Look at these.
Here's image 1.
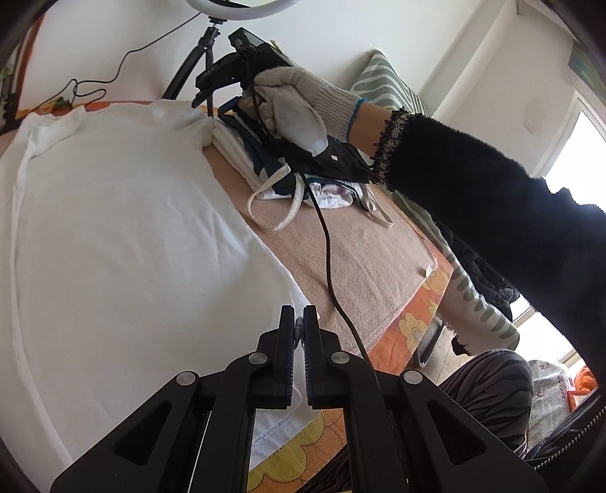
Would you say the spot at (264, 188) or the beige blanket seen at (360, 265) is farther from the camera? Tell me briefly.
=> It's the beige blanket seen at (360, 265).
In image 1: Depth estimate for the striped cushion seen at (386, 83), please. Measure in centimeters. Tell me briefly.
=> 59.6 centimetres or so.
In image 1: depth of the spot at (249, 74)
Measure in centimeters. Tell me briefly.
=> 22.4 centimetres from the camera.
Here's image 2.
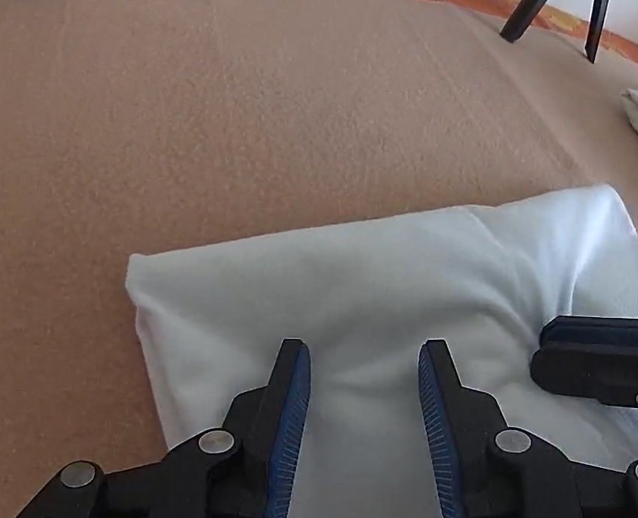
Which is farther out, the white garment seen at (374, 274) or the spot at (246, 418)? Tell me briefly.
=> My answer is the white garment seen at (374, 274).
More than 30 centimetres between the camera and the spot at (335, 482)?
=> No
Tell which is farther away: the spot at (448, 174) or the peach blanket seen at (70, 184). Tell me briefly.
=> The spot at (448, 174) is further.
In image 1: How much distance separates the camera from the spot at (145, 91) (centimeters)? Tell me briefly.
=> The spot at (145, 91) sits about 34.0 centimetres away.
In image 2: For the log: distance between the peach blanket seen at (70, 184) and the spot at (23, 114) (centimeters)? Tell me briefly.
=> Approximately 4.7 centimetres.
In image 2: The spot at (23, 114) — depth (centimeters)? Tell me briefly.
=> Roughly 15.6 centimetres.
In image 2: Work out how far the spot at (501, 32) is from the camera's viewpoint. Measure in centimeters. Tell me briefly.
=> Roughly 32.1 centimetres.
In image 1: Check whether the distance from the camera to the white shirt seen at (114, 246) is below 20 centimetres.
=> Yes
